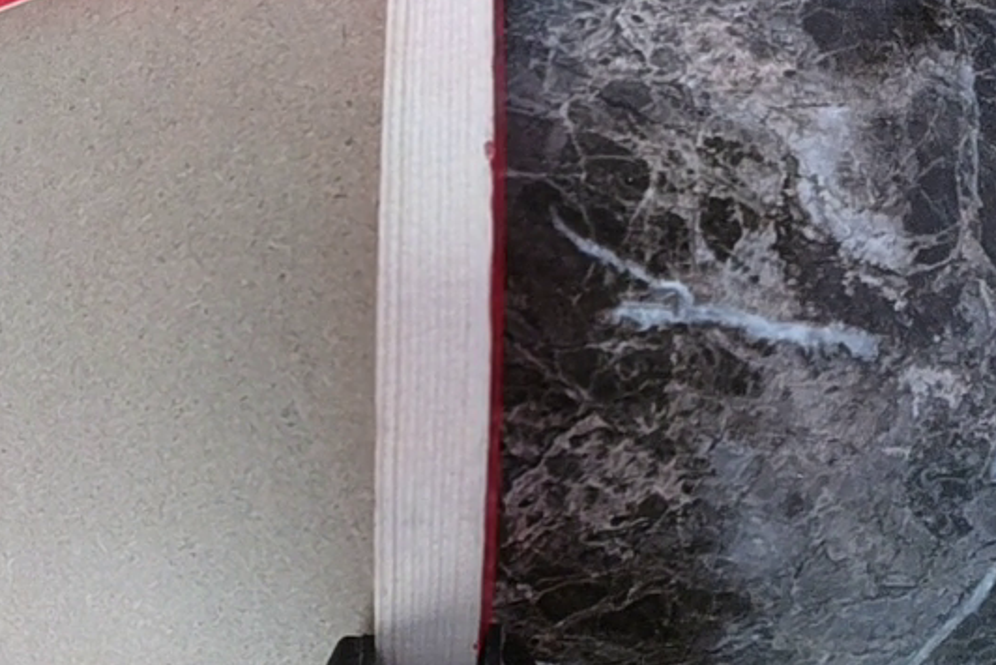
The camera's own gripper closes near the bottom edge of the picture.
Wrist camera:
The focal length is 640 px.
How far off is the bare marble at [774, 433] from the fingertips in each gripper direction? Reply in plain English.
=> Measured from the fingertips in the gripper frame, the bare marble at [774, 433] lies 5.6 centimeters to the right, 3.2 centimeters up and 1.6 centimeters forward.
